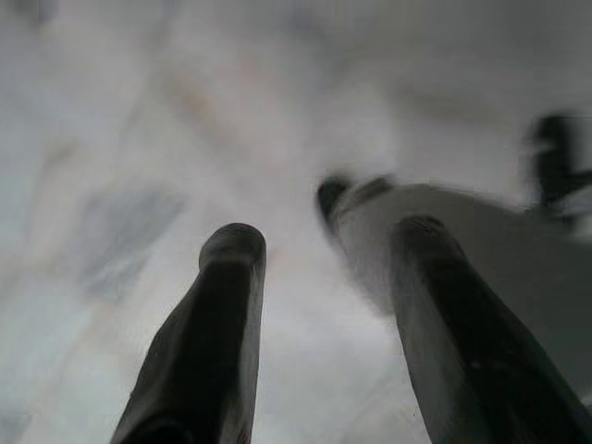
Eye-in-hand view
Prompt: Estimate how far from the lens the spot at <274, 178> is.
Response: Its depth is about 595 mm.

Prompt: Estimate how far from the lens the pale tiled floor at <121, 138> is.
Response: Its depth is about 602 mm.

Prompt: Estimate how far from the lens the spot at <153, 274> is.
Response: Its depth is about 635 mm.

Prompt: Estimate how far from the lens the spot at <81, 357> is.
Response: Its depth is about 671 mm.

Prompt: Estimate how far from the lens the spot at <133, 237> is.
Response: Its depth is about 626 mm.

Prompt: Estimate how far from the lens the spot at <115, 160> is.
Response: Its depth is about 608 mm.

